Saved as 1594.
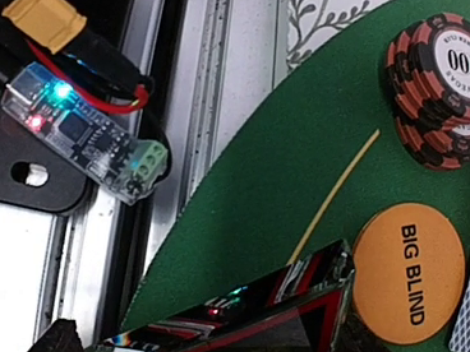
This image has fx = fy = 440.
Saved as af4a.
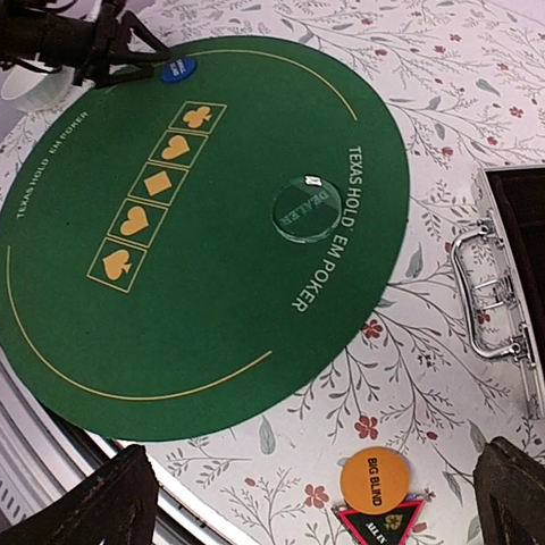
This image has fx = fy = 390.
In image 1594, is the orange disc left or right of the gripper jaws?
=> right
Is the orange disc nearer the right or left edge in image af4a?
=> right
